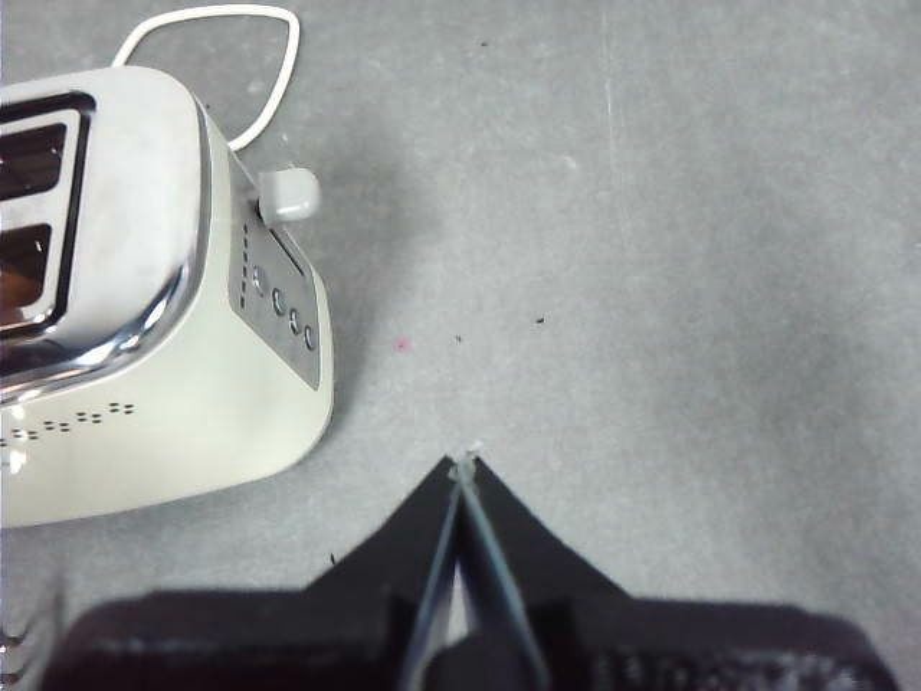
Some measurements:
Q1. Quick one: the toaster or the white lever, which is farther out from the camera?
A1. the white lever

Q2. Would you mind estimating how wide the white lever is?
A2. around 2.8 cm

